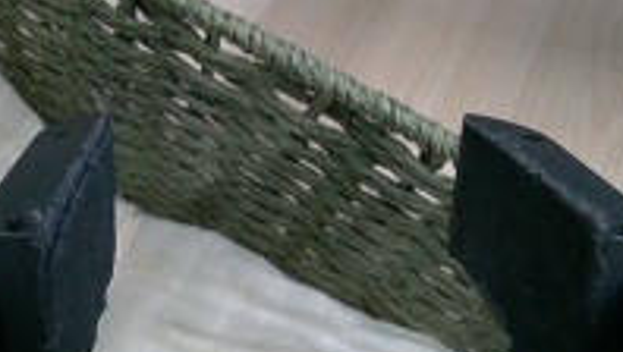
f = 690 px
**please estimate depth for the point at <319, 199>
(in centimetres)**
18.4cm.

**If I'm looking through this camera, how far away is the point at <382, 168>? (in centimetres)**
16.3cm.

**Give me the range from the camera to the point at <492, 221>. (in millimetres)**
96mm.

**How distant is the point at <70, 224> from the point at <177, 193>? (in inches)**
5.6in.

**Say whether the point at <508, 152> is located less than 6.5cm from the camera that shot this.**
No.

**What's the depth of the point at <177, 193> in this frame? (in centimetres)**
21.8cm.

